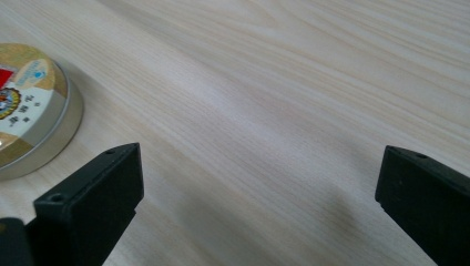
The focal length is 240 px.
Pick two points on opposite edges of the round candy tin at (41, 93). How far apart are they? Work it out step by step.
Real size ~ 5.8 cm
Edge pixels: (41, 52), (41, 165)
Size in pixels = 165 - 52 = 113 px
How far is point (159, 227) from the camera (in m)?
0.108
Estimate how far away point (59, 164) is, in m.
0.122
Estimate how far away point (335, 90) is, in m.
0.136
